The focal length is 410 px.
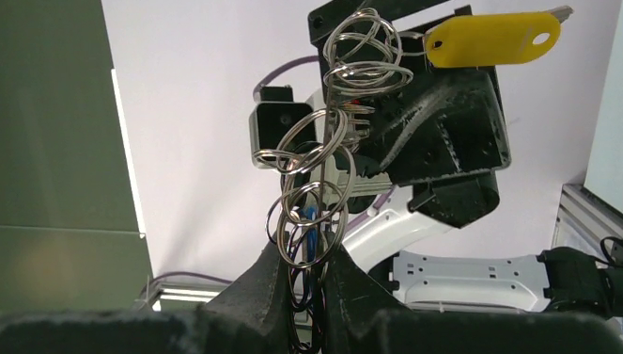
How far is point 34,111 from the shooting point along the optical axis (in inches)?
42.21

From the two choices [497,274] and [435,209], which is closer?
[435,209]

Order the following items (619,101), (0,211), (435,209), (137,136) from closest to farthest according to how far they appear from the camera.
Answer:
(435,209) → (619,101) → (137,136) → (0,211)

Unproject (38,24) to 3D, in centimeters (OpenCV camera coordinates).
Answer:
(-66.1, -37.0, 97.7)

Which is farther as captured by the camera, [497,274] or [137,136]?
[137,136]

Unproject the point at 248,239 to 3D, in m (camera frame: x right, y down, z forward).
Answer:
(-0.150, 0.149, 0.958)

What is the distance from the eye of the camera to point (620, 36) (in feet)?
2.07

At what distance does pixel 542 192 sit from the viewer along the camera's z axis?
809 millimetres

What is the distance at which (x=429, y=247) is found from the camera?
0.89m

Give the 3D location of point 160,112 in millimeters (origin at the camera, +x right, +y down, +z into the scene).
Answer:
(-333, -141, 889)

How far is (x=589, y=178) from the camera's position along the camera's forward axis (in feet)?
2.31

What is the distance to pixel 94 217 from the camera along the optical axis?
45.91 inches

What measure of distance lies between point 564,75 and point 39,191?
1345 mm

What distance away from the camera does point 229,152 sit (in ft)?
2.93

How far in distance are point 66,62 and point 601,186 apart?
3.856 feet

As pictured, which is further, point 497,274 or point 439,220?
point 497,274

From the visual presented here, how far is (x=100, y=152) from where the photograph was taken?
3.534 feet

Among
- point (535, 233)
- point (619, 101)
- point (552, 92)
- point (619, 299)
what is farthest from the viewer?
point (535, 233)

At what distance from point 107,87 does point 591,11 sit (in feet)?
3.38

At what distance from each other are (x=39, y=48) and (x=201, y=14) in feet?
1.63

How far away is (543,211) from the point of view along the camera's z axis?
821mm

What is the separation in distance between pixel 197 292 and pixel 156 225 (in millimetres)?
196

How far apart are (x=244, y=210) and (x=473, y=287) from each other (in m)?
0.55
